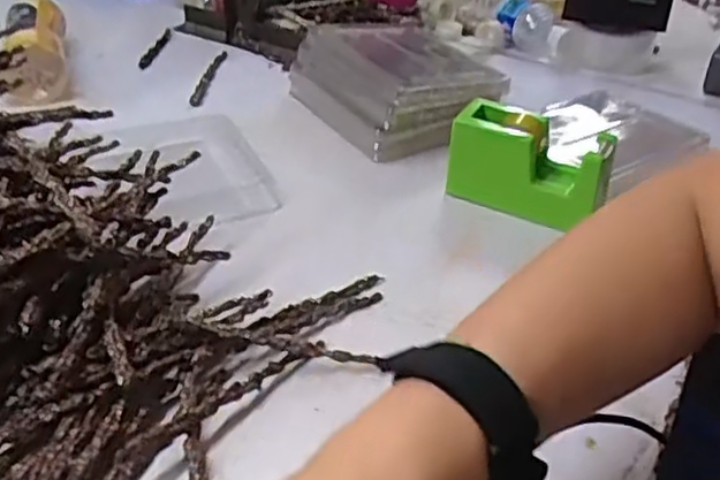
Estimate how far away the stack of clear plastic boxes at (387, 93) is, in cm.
80.3
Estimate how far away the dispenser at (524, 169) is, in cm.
65.2
